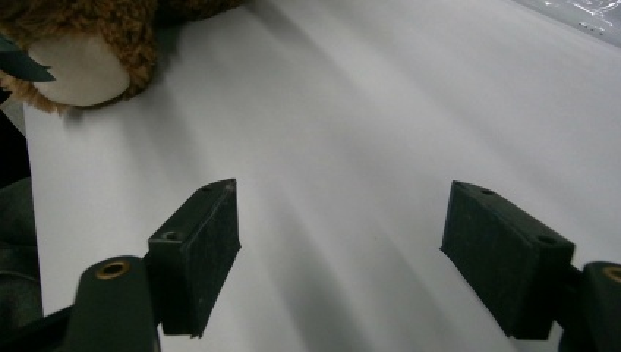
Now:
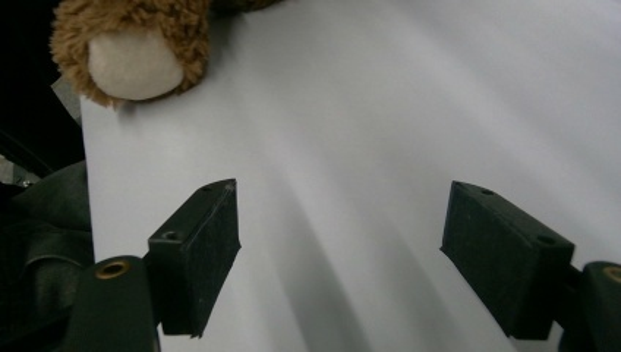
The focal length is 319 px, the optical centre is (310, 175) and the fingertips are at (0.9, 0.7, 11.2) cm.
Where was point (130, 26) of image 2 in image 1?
[69, 32]
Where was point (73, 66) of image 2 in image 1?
[12, 72]
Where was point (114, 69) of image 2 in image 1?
[56, 75]
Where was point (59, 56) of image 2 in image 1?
out of view
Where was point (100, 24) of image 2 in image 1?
[38, 29]
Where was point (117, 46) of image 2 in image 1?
[58, 51]
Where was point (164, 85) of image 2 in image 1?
[111, 91]
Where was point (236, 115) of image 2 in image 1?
[198, 118]
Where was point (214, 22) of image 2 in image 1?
[161, 31]
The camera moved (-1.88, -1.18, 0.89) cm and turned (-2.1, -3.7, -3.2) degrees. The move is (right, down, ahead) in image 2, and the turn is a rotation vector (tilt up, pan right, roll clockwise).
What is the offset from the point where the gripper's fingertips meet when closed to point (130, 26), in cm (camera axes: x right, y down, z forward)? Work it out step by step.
Match in image 1: (69, 32)
Lens distortion: small
Corrected for the turn = (69, 32) rotated by (2.1, 3.7, 3.2) degrees = (104, 12)
Parallax in x = 104 - 130 = -26 px
Pixels from centre = 104 - 310 = -206 px
Depth = (focal length * move right - pixels from centre * move ahead) / parallax = (319 * (-1.88) - (-206) * 0.89) / (-26) = (-599.72 - (-183.34)) / (-26) = -416.38 / (-26) = 16.0 cm
Right of the camera = (x - centre x) * depth / focal length = (130 - 310) * 16.0 / 319 = -9.0 cm
Down from the camera = (y - centre y) * depth / focal length = (26 - 175) * 16.0 / 319 = -7.5 cm
From the fingertips = (right, down, depth) - fingertips = (-9.0, -7.5, 16.0) - (0.9, 0.7, 11.2) = (-9.9, -8.2, 4.8) cm
Is that point where the fingertips would close? no
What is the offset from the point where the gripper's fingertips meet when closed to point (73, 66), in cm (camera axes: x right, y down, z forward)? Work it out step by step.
Match in image 1: (12, 72)
Lens distortion: small
Corrected for the turn = (12, 72) rotated by (2.1, 3.7, 3.2) degrees = (51, 50)
Parallax in x = 51 - 73 = -22 px
Pixels from centre = 51 - 310 = -259 px
Depth = (focal length * move right - pixels from centre * move ahead) / parallax = (319 * (-1.88) - (-259) * 0.89) / (-22) = (-599.72 - (-230.51)) / (-22) = -369.21 / (-22) = 16.8 cm
Right of the camera = (x - centre x) * depth / focal length = (73 - 310) * 16.8 / 319 = -12.5 cm
Down from the camera = (y - centre y) * depth / focal length = (66 - 175) * 16.8 / 319 = -5.7 cm
From the fingertips = (right, down, depth) - fingertips = (-12.5, -5.7, 16.8) - (0.9, 0.7, 11.2) = (-13.4, -6.4, 5.6) cm
Is that point where the fingertips would close? no
